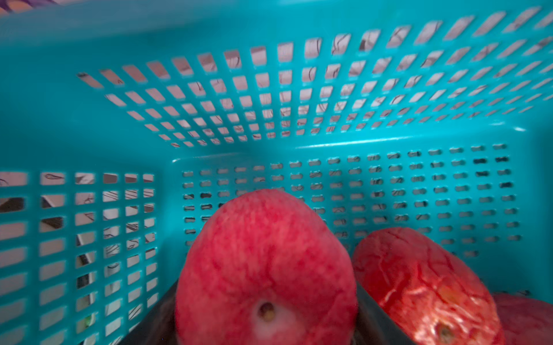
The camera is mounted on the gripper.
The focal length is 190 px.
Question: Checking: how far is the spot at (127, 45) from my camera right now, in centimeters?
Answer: I'd say 6.8 cm.

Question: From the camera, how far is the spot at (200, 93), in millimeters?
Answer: It's about 96 mm away.

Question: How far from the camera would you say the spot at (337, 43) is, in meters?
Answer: 0.075 m.

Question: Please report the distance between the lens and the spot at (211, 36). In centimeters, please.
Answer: Around 6.8 cm.

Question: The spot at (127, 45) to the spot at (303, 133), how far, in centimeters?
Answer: My estimate is 10.8 cm.

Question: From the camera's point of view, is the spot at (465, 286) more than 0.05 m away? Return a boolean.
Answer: true

